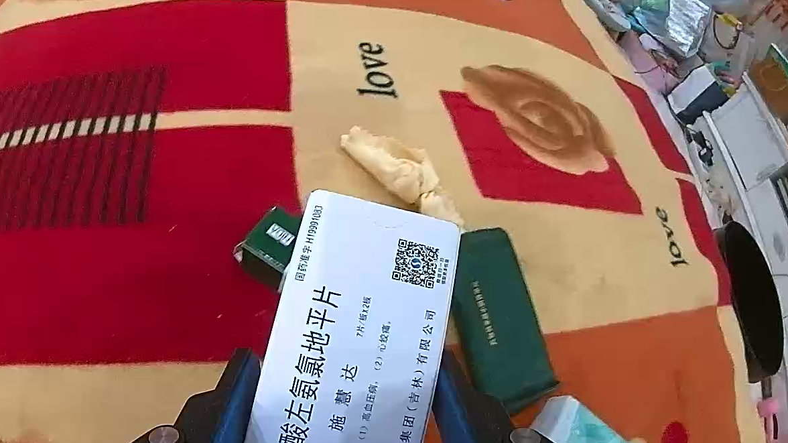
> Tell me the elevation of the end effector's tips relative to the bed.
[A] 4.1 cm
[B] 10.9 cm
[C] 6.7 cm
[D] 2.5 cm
A
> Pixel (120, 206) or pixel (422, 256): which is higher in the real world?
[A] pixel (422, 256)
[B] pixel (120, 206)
A
